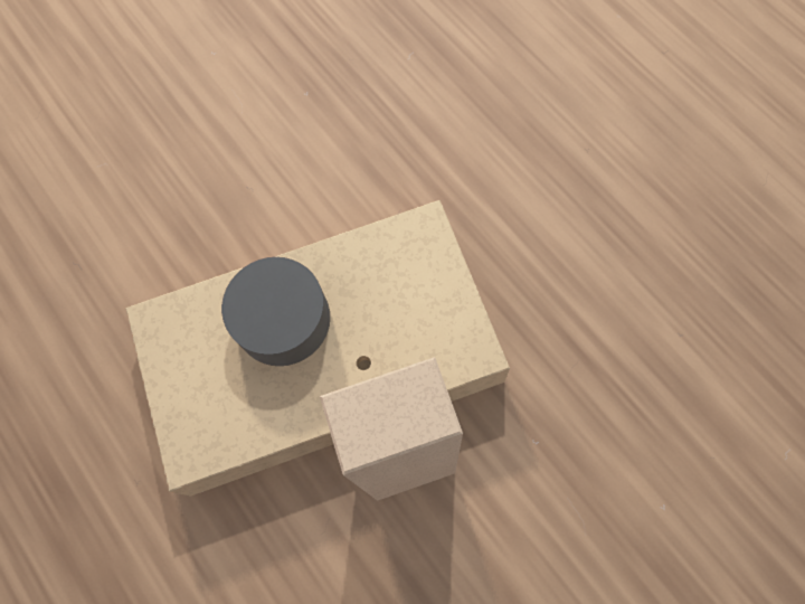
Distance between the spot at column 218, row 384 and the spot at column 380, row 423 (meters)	0.123 meters
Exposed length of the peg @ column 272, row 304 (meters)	0.021 meters
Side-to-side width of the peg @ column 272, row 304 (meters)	0.042 meters
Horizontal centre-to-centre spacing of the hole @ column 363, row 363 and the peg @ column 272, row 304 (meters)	0.041 meters
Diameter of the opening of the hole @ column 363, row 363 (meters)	0.007 meters
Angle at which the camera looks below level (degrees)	71°
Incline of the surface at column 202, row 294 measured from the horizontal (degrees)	0°
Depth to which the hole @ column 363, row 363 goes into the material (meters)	0.008 meters
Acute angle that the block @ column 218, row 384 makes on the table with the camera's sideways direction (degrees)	20°
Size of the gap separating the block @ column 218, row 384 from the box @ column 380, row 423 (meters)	0.006 meters
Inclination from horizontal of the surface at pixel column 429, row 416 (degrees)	0°
